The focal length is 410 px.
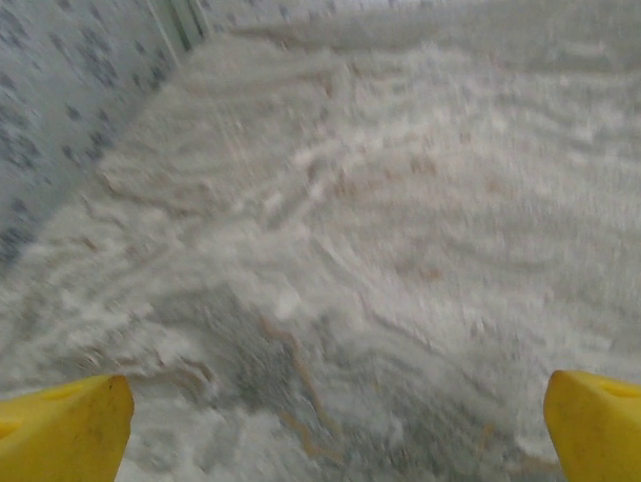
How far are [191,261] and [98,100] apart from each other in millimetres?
226

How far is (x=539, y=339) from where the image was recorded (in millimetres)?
155

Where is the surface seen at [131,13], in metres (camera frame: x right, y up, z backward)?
(-0.179, 0.215, -0.387)

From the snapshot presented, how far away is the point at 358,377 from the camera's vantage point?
0.159m

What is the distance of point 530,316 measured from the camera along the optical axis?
16.2 centimetres

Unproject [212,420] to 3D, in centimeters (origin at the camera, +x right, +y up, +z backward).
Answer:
(-4.2, -7.0, -15.9)

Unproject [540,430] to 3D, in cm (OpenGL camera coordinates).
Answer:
(7.3, -6.3, -13.5)

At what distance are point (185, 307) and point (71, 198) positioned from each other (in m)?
0.145

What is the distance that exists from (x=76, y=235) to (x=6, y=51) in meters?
0.148

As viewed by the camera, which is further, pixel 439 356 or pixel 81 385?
pixel 439 356

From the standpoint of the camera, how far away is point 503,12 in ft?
1.103

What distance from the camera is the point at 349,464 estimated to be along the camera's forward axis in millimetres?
139

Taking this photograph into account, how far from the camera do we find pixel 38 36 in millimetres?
305

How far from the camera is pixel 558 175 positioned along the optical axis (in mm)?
208

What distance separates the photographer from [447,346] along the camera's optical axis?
160 millimetres

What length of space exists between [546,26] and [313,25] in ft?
0.668

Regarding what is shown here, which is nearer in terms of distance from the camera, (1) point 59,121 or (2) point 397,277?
(2) point 397,277

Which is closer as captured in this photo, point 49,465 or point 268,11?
point 49,465

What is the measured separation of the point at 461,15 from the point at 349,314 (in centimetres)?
30.0

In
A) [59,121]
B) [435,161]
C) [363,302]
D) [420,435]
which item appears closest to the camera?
[420,435]

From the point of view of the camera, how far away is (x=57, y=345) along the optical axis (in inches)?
7.78

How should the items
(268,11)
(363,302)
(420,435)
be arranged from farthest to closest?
(268,11), (363,302), (420,435)

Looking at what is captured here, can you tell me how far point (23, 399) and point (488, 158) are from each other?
22.3 cm
